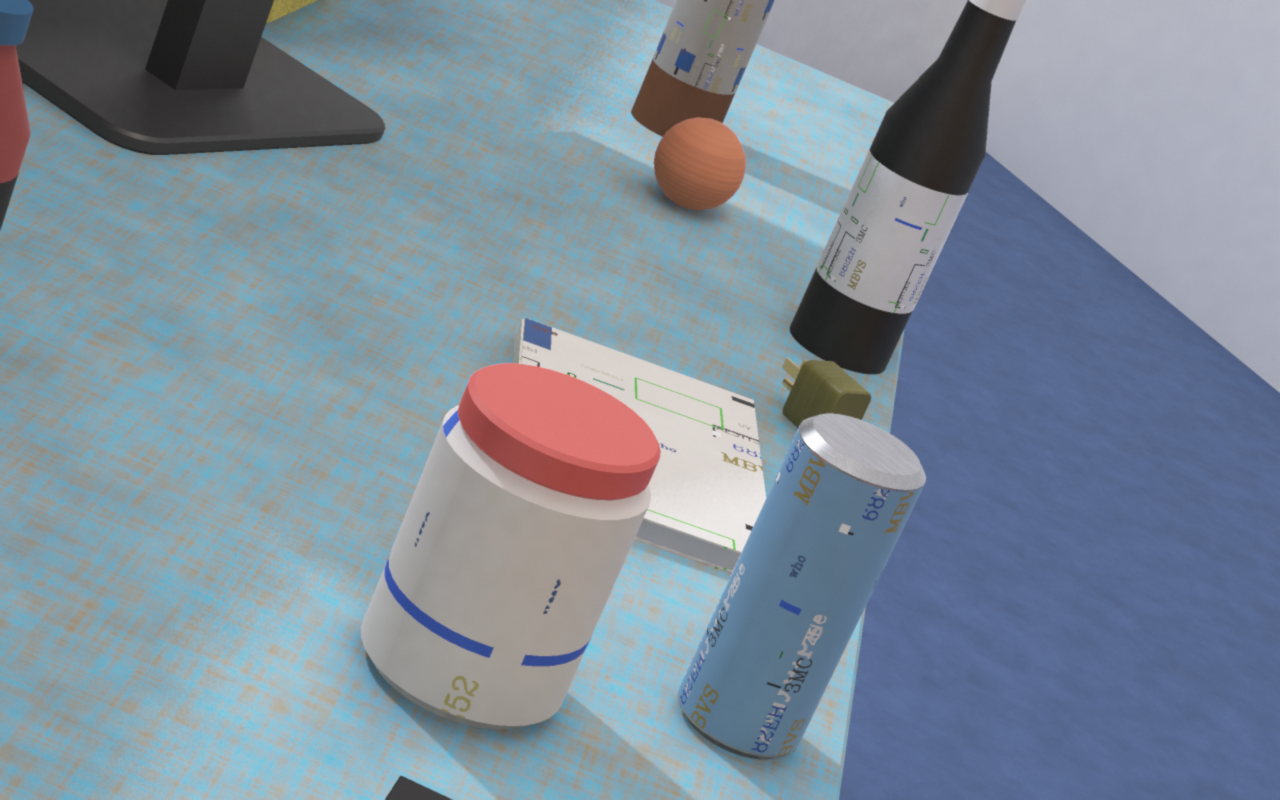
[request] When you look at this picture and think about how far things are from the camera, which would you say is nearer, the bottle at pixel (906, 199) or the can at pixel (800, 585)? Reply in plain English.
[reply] the can
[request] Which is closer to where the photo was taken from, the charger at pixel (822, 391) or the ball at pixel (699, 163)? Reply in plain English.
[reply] The charger is nearer.
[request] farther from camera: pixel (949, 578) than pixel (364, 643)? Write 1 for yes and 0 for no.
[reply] 1
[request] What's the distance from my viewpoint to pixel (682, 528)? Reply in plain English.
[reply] 120 cm.
